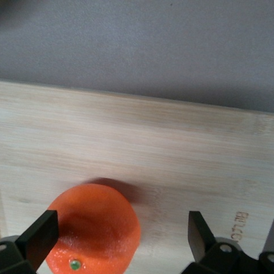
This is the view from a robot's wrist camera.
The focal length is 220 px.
- lens-to-orange located at (93, 229) distance: 15 centimetres.
- estimated depth of the spot at pixel (53, 112): 18 centimetres.
- farther item, the spot at pixel (208, 67) vs the spot at pixel (0, 202): The spot at pixel (0, 202).
- the spot at pixel (28, 39) depth value: 18 centimetres.
